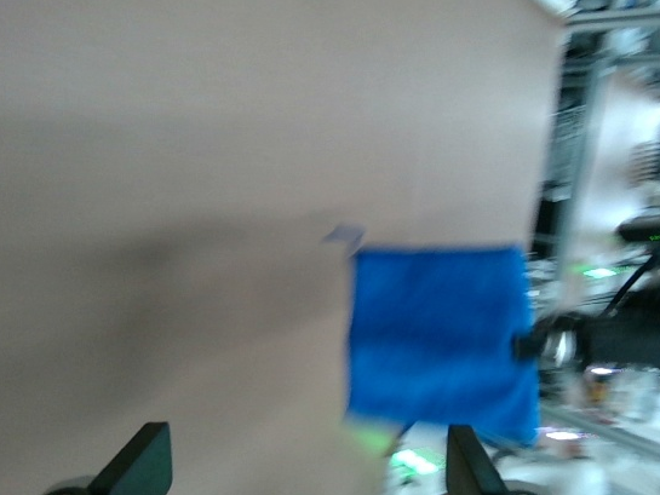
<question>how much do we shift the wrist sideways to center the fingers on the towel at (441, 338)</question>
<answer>To be in line with the towel at (441, 338), the fingertips should slide 9.2 centimeters to the right.</answer>
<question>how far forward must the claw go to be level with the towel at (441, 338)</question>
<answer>Projected onto the approach axis, the distance from the fingertips to the towel at (441, 338) comes to 20.8 centimeters.</answer>
